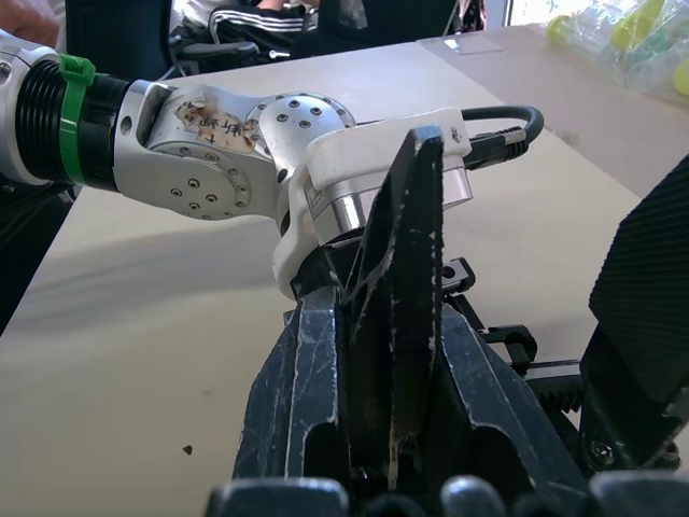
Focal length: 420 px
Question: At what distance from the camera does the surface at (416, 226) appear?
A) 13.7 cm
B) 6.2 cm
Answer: B

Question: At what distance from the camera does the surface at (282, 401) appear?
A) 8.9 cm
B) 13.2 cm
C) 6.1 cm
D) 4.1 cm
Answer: C

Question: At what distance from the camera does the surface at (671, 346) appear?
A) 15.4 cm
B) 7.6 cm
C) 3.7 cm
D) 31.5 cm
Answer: B

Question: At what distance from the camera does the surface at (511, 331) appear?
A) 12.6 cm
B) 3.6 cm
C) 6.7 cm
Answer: A

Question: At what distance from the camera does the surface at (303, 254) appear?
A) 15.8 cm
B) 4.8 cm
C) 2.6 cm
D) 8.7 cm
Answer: A

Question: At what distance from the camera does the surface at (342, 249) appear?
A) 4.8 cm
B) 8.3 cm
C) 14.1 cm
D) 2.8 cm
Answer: C

